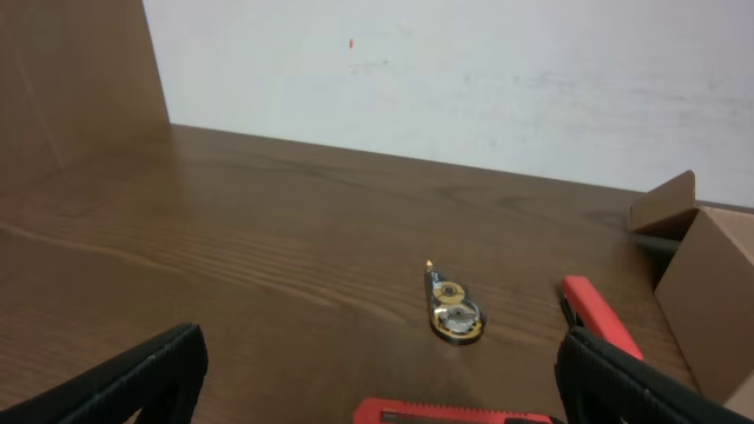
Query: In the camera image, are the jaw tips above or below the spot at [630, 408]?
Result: above
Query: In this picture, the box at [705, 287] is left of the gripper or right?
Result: right
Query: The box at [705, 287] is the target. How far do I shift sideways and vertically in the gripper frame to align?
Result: right: 26.0 cm, then down: 11.4 cm
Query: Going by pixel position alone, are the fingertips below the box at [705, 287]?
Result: yes
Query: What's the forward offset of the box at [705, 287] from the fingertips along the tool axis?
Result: about 17.5 cm
